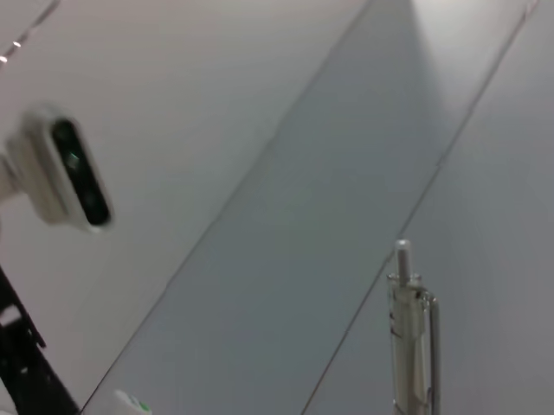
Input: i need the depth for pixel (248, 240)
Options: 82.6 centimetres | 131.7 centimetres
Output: 82.6 centimetres
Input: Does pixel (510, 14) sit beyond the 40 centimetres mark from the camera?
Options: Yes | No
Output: Yes
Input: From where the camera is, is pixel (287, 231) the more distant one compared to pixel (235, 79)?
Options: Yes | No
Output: No
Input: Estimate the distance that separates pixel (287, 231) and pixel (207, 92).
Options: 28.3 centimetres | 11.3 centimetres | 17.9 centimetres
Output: 28.3 centimetres
